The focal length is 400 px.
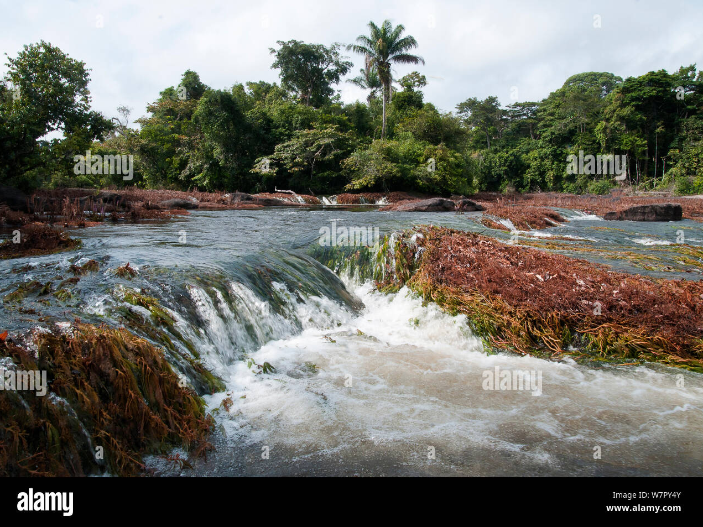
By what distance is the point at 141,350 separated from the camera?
362cm

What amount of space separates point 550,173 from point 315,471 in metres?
55.0

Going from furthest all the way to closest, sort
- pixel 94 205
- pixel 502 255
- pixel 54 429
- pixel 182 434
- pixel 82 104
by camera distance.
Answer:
pixel 82 104 → pixel 94 205 → pixel 502 255 → pixel 182 434 → pixel 54 429

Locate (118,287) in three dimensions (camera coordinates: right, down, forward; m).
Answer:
(-2.77, 0.29, 4.80)

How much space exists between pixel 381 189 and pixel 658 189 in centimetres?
2775

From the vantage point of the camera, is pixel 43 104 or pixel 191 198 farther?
pixel 191 198

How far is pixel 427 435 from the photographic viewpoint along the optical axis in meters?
3.54

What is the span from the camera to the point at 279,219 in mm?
15326

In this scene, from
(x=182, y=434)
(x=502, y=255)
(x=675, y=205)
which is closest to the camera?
(x=182, y=434)

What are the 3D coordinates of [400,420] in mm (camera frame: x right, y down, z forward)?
(454, 1469, 3786)

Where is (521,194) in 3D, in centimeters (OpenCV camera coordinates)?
(1967, -802, 4700)

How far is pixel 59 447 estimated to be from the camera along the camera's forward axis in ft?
8.94

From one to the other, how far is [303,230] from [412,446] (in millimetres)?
8665

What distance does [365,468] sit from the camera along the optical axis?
3.09 m

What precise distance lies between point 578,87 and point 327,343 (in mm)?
67904

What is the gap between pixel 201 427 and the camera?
3.45 metres

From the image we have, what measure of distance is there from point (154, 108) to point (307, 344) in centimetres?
4152

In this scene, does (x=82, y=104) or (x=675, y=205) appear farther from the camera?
(x=675, y=205)

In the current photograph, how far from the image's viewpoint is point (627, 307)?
569 centimetres

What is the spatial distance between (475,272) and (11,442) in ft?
21.2

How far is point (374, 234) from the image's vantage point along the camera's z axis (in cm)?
958

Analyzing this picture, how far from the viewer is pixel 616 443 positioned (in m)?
3.45
